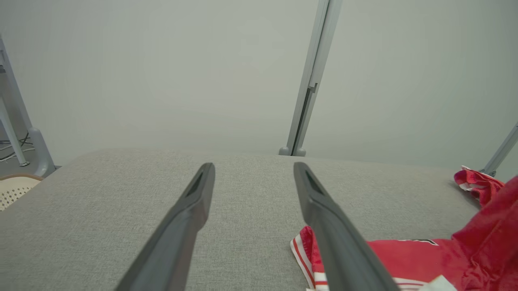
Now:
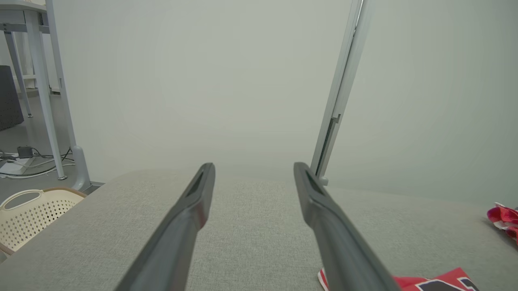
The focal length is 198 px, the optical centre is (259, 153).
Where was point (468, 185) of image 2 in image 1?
[437, 151]
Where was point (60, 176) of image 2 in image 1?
[22, 162]
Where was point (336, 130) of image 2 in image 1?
[313, 99]
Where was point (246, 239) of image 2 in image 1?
[216, 214]
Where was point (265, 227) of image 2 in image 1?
[237, 201]
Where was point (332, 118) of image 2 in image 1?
[309, 87]
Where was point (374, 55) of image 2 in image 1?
[351, 18]
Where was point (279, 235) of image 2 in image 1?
[251, 207]
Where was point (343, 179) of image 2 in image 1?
[321, 150]
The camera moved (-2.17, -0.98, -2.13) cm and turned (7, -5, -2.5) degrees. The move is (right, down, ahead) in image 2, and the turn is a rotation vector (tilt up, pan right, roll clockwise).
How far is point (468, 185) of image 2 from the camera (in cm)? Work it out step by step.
In image 1: (437, 151)
Lens distortion: too large to triangulate
Estimated depth ≈ 82.0 cm
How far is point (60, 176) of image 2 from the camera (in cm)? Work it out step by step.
In image 1: (22, 162)
Lens distortion: too large to triangulate
Estimated depth ≈ 102.5 cm
